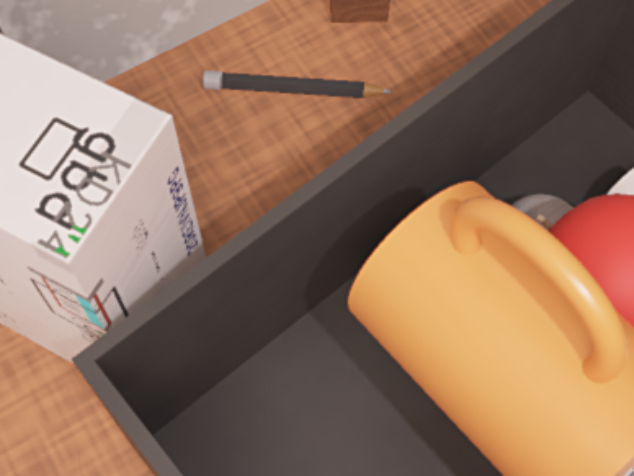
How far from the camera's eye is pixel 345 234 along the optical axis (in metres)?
0.435

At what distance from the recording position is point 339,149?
20.56 inches

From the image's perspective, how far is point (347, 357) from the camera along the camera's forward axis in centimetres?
47.2

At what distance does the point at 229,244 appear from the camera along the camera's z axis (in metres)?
0.368

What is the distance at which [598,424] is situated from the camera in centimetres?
31.5

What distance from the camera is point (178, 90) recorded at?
0.537 m
